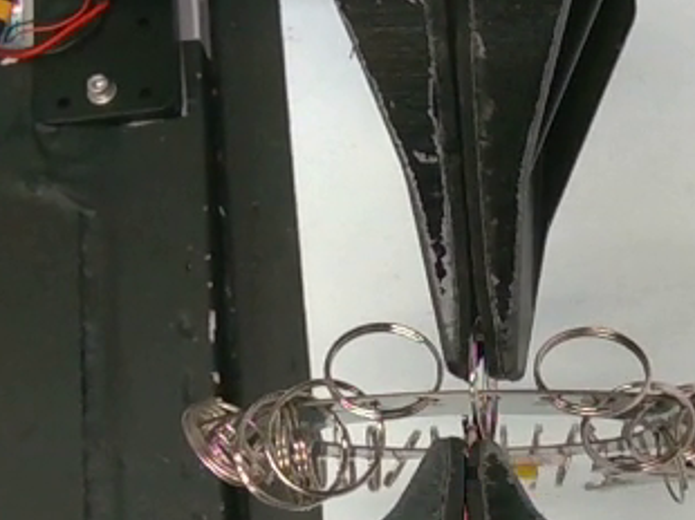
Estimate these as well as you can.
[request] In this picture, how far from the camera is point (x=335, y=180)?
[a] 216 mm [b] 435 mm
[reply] [b]
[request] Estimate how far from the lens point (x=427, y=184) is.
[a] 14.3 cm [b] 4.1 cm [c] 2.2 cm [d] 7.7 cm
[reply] [a]
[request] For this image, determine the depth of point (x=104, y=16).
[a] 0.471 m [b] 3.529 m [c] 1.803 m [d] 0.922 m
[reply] [a]
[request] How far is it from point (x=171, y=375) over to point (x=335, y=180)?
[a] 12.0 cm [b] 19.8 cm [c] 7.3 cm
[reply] [a]
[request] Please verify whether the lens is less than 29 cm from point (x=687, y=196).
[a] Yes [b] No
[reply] [b]
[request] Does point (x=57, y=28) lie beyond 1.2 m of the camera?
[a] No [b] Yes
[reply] [a]
